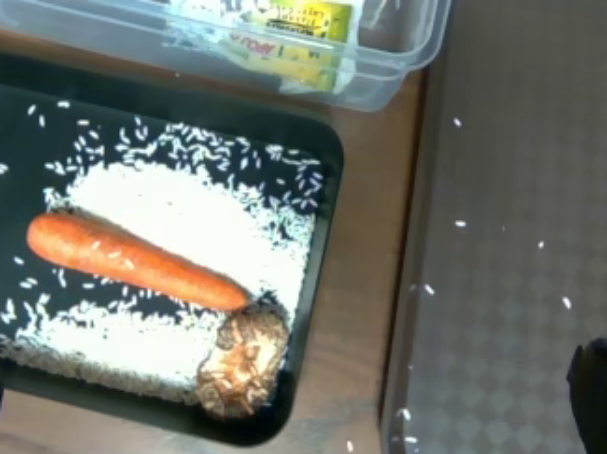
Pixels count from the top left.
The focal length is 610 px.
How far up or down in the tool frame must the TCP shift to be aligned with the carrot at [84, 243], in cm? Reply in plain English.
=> Move the gripper 12.8 centimetres down.
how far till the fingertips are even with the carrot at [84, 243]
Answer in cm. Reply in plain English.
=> 22.3 centimetres along the approach axis.
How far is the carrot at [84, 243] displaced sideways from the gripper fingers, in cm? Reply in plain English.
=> Around 11.9 centimetres left.
